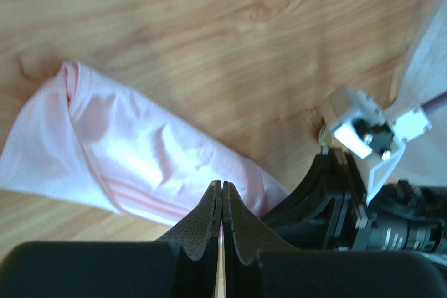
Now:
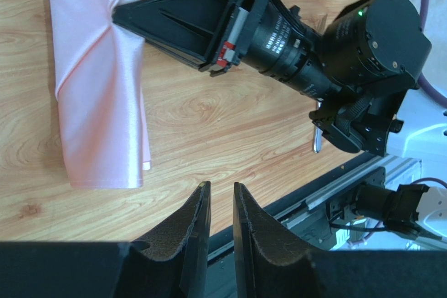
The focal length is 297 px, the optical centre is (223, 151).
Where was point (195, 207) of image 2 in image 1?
on the gripper
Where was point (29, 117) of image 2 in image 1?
out of view
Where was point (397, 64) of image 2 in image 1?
out of view
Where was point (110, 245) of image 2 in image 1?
on the gripper
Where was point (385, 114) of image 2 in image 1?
out of view
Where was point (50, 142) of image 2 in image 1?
out of view
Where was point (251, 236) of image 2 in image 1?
on the gripper
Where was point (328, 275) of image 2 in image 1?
on the gripper
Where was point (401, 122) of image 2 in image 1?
out of view
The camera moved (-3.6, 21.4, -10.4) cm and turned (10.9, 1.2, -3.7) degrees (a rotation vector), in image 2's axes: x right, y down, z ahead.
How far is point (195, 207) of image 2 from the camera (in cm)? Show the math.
In image 1: it moves with the camera, so can't triangulate
Depth ≈ 10.6 cm
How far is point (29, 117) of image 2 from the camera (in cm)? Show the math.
In image 1: out of view, so can't triangulate
Depth ≈ 24.6 cm
